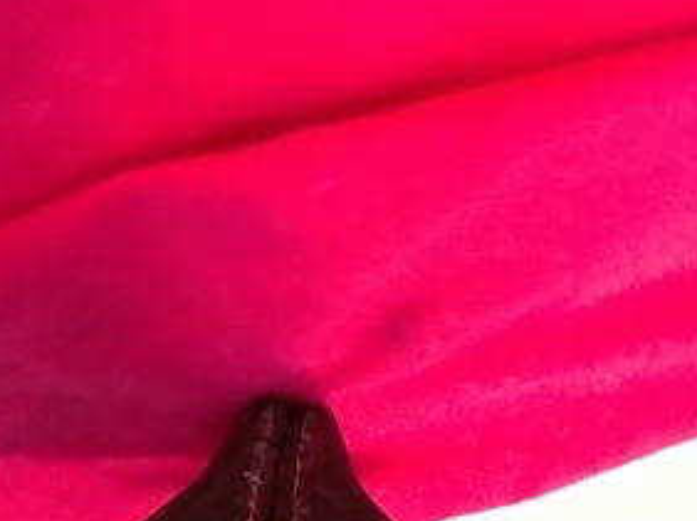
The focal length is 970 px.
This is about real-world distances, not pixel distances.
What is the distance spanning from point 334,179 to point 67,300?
0.125 ft

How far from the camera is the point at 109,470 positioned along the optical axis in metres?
0.144

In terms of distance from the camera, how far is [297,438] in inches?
4.86

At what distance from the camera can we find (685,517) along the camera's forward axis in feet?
0.651

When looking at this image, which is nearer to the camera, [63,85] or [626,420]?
[63,85]

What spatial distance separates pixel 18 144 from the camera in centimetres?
11.6

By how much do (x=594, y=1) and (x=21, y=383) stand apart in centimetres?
9.0

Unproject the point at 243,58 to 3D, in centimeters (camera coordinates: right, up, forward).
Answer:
(-1.2, 2.3, 11.3)

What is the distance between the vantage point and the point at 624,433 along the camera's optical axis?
149mm

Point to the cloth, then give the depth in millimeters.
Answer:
(297, 87), 117 millimeters

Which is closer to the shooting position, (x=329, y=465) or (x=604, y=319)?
(x=329, y=465)

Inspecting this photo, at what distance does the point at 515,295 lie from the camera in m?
0.131

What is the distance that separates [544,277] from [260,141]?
4.2cm

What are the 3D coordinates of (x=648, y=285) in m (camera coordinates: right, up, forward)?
(0.042, -0.004, 0.136)

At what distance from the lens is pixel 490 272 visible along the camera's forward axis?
12.9cm

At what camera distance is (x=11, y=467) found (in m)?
0.143

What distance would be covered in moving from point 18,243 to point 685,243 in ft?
0.286
